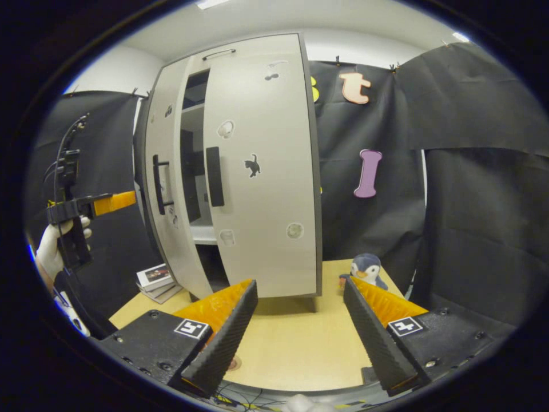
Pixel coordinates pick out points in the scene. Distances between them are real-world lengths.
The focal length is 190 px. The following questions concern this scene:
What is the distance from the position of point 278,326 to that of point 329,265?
46.6cm

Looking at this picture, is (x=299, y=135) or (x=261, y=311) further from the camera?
(x=261, y=311)

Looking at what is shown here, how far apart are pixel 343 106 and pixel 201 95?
26.91 inches

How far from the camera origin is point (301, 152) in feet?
1.224

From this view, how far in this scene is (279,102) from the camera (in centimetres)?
34.7

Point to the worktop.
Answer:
(295, 349)

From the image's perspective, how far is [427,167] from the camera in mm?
621

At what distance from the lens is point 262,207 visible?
400mm

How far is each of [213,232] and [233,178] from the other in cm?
26.4

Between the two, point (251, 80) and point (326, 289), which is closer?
point (251, 80)

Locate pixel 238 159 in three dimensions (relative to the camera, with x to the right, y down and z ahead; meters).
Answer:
(-0.079, -0.113, 0.376)

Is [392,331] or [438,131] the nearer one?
[392,331]

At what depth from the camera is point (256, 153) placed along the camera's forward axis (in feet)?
1.222

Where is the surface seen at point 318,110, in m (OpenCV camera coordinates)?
(0.207, -0.558, 0.795)

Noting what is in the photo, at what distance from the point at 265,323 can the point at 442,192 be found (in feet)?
3.031

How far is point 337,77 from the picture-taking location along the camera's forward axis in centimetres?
73.1

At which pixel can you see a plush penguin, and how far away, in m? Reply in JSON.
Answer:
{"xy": [365, 269], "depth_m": 0.464}

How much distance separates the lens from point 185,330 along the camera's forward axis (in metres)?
0.061

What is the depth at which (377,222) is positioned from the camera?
865 mm
